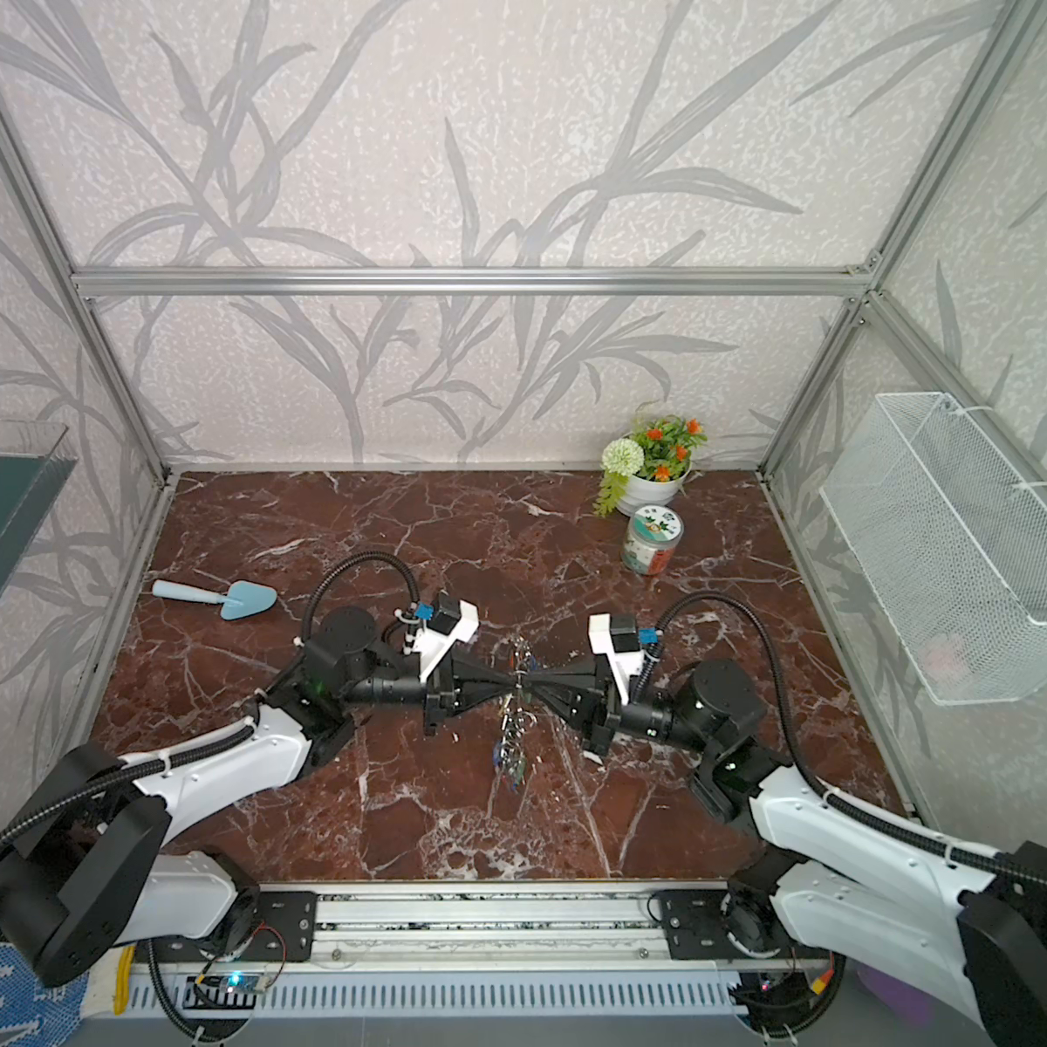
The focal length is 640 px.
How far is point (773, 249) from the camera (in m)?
0.96
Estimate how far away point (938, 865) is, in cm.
46.8
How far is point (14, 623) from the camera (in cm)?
86.8
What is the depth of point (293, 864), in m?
0.80
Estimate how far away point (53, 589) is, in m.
0.96
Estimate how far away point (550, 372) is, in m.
1.13
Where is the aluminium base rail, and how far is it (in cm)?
(635, 954), 74.6 cm
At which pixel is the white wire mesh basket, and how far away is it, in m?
(969, 607), 0.798 m
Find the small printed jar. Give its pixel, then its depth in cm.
(653, 532), 103.5 cm
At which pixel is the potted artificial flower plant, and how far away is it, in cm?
(648, 466), 106.2 cm
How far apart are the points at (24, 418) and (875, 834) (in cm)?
107.8
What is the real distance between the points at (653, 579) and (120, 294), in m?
0.97
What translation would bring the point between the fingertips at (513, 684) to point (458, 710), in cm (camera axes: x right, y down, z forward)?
-6.1, 2.7, -0.8
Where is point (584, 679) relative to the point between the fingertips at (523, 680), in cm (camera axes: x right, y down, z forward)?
6.0, -0.9, -3.2
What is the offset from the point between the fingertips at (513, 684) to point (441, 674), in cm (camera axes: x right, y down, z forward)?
-8.0, -2.1, -3.9
